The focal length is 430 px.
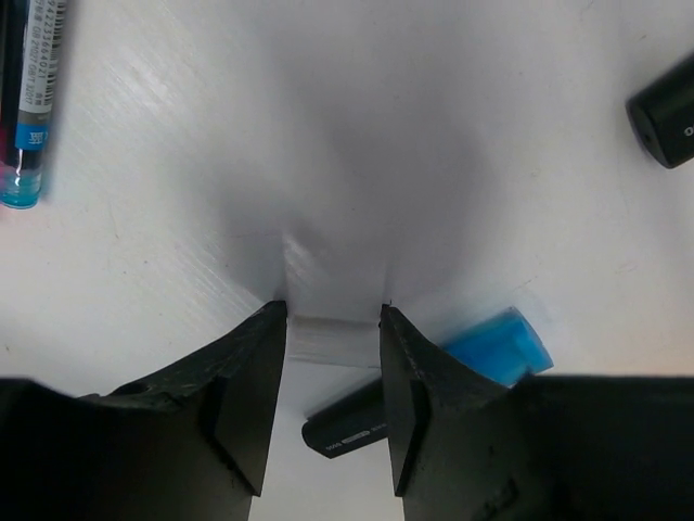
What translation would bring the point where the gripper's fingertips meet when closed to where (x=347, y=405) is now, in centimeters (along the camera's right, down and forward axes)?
(0.6, 4.2, 2.7)

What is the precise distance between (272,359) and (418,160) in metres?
0.071

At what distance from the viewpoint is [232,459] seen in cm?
8.4

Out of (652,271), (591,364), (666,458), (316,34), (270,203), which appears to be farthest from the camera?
(591,364)

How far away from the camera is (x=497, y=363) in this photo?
6.01 inches

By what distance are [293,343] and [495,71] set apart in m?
0.111

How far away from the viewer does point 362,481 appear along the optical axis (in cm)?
22.6

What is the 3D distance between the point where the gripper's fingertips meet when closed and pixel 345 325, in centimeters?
1.0

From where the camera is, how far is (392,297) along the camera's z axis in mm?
149

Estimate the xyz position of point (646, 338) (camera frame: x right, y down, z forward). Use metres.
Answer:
(0.119, 0.029, 0.168)

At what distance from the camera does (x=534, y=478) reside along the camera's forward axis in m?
0.032

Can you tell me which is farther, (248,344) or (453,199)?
(453,199)

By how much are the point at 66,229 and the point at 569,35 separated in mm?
147

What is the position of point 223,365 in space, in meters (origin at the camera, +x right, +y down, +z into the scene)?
(-0.026, 0.021, 0.088)

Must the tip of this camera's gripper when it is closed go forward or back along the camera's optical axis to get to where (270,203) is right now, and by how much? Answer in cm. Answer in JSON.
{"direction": "back", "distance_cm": 2.5}

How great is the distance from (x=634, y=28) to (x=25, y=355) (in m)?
0.218

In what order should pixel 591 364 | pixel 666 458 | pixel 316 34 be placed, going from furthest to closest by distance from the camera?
1. pixel 591 364
2. pixel 316 34
3. pixel 666 458

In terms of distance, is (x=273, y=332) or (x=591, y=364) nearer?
(x=273, y=332)

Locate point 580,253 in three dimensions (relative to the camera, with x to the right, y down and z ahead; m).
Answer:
(0.078, -0.004, 0.141)

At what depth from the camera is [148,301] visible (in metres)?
0.145

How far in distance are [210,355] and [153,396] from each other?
0.095 feet

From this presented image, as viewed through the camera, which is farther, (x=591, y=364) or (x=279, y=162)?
(x=591, y=364)

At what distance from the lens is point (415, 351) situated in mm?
97

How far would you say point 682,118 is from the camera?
0.104m

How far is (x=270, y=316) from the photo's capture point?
4.96 inches

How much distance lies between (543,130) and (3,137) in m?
0.139

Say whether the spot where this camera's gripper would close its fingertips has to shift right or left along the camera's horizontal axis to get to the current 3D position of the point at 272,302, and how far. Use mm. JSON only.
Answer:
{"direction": "left", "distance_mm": 19}
